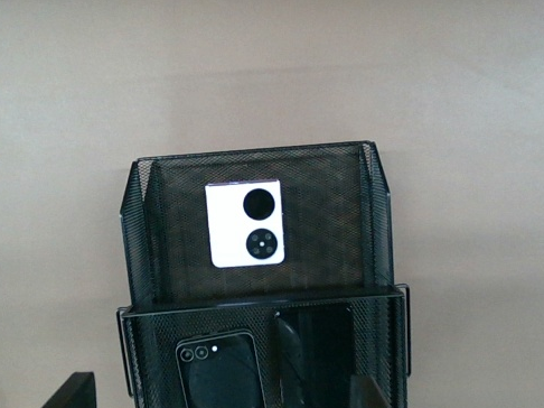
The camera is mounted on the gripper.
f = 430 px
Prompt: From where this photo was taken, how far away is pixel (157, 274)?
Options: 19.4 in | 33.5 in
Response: 19.4 in

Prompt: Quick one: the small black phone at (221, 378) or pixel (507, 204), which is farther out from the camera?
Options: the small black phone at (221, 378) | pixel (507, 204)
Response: pixel (507, 204)

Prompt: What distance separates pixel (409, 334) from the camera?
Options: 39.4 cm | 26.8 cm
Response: 39.4 cm

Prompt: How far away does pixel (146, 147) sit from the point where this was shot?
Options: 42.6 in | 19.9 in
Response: 19.9 in

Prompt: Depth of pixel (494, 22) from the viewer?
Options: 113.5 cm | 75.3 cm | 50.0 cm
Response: 50.0 cm

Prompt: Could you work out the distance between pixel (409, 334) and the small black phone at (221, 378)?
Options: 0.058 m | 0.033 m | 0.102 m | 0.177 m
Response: 0.177 m

